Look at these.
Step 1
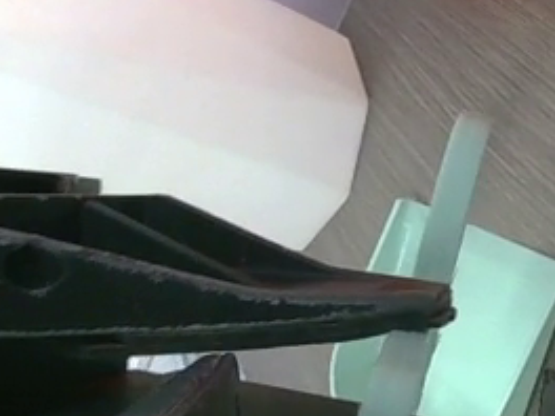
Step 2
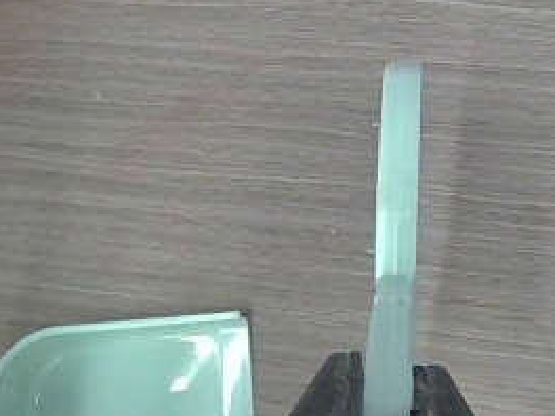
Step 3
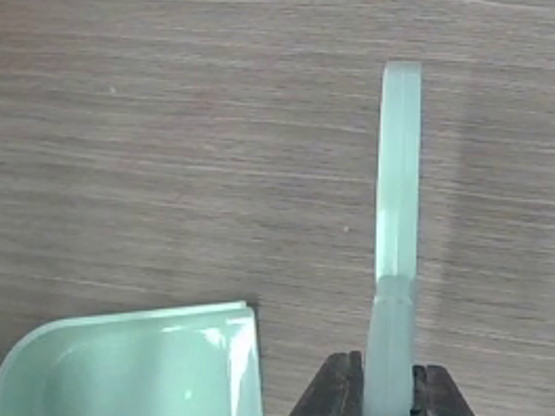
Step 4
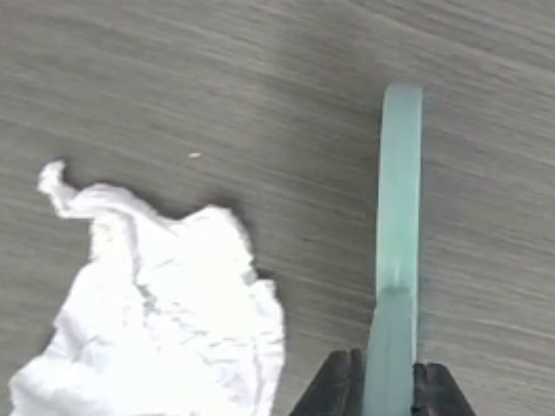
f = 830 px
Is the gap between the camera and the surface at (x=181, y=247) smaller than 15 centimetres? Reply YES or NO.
NO
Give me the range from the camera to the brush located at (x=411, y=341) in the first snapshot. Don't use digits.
Sixteen centimetres
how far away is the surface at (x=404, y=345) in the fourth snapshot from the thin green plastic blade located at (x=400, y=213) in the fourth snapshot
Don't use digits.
Two centimetres
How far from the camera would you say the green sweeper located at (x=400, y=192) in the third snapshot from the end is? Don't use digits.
Nineteen centimetres
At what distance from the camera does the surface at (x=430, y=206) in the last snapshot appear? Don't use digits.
Thirty centimetres
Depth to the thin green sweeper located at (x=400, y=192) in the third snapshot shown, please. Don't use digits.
Nineteen centimetres
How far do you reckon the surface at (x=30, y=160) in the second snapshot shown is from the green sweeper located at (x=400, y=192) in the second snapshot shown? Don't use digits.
Thirty-three centimetres
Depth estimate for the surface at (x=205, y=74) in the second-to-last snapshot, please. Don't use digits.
Forty-five centimetres
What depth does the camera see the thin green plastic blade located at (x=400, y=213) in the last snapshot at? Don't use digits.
Thirteen centimetres
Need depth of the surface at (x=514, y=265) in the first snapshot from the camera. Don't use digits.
Forty centimetres
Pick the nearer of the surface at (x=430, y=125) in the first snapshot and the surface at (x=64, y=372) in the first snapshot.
The surface at (x=64, y=372) in the first snapshot
